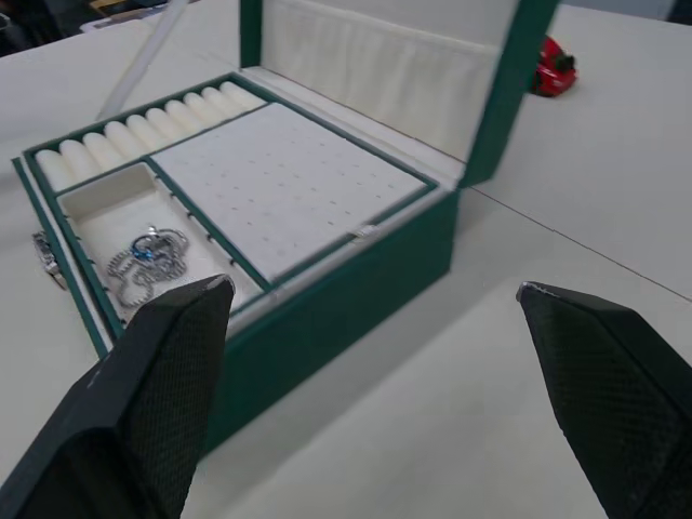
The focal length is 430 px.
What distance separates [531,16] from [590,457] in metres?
0.161

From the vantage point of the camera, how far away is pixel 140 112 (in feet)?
0.956

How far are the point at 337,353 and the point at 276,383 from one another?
3.7 cm

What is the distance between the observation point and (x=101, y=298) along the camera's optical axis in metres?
0.170

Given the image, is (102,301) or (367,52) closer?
(102,301)

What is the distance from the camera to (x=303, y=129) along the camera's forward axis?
257 millimetres

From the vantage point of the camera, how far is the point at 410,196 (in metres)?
0.205

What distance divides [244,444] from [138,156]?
180 millimetres

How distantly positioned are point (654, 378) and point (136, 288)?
0.642ft

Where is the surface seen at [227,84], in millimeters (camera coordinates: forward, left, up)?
(311, 87, 128)

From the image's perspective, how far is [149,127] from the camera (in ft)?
0.916

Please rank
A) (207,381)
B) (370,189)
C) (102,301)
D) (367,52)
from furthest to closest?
1. (367,52)
2. (370,189)
3. (102,301)
4. (207,381)

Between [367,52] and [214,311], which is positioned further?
[367,52]

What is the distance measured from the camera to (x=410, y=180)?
214 mm

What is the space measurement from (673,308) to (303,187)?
205 mm

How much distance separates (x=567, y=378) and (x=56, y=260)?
0.673ft

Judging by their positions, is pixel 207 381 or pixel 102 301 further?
pixel 102 301

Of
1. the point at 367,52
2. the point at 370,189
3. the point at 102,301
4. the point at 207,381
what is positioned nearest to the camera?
the point at 207,381

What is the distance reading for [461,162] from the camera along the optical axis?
22.6 cm

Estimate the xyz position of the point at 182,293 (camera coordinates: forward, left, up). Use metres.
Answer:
(0.082, 0.032, -0.007)

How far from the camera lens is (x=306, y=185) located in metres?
0.219

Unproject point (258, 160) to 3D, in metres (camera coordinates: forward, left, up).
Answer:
(0.239, 0.049, 0.055)

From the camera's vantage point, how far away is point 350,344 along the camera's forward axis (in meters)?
0.220
